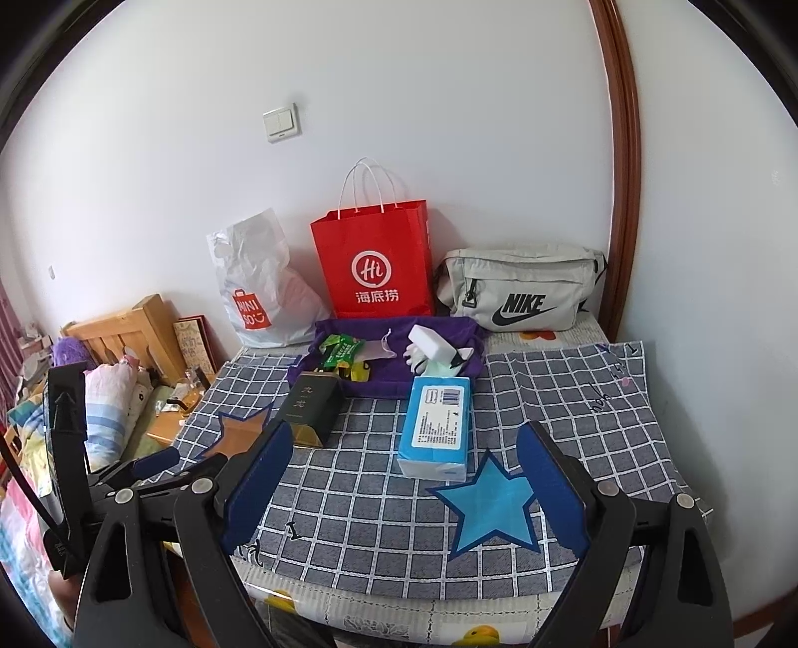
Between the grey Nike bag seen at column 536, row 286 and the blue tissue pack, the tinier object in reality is the blue tissue pack.
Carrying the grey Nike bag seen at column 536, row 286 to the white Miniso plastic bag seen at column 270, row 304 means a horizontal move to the left in the frame.
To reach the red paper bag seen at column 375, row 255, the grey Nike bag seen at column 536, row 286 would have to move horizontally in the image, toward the left.
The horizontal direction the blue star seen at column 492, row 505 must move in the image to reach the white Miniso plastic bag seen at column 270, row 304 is left.
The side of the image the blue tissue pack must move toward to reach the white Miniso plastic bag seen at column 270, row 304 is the left.
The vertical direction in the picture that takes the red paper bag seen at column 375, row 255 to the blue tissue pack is down.
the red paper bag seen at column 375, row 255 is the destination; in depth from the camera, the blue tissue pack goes farther
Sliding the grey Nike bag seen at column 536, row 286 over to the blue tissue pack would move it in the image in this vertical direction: down.
